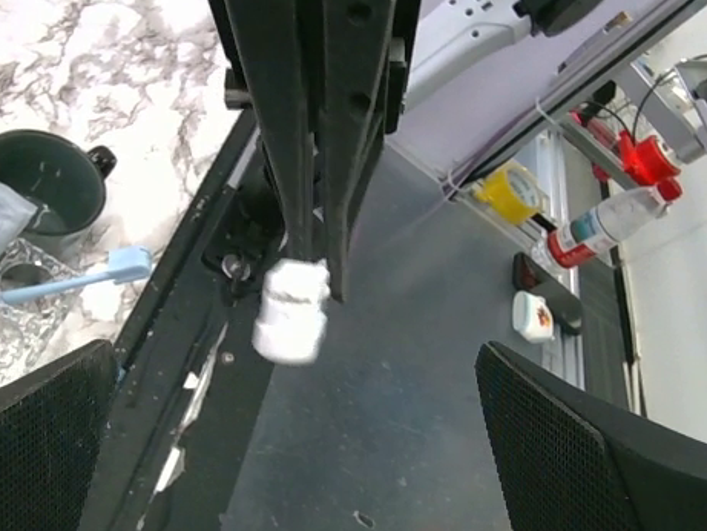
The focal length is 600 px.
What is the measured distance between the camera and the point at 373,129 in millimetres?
233

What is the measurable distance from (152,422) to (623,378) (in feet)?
8.291

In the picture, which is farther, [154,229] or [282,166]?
[154,229]

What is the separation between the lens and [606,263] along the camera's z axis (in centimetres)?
306.9

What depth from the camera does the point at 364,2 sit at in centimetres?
18.0

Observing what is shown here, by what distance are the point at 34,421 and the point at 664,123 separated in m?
0.849

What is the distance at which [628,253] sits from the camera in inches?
121.87

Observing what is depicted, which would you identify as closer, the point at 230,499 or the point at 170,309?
the point at 230,499

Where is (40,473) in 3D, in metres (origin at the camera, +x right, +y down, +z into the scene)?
(-0.057, 0.038, 0.106)

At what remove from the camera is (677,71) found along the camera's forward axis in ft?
1.950

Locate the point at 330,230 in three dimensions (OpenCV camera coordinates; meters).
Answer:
(-0.009, -0.013, 0.228)

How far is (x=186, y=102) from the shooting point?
0.677 metres

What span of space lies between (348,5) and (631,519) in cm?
15.6

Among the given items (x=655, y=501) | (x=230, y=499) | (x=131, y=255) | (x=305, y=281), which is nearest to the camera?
(x=655, y=501)

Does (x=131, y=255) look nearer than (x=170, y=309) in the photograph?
Yes

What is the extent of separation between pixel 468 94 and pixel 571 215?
1.495 ft

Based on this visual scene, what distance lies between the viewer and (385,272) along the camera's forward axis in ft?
2.448

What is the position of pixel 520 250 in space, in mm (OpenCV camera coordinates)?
(259, -22, 950)

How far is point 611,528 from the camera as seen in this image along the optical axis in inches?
3.23

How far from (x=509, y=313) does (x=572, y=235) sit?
0.544ft

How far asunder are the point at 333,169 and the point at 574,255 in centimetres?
79.2

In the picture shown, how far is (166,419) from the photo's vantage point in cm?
48.9

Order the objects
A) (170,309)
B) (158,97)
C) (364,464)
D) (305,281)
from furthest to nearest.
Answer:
1. (158,97)
2. (364,464)
3. (170,309)
4. (305,281)
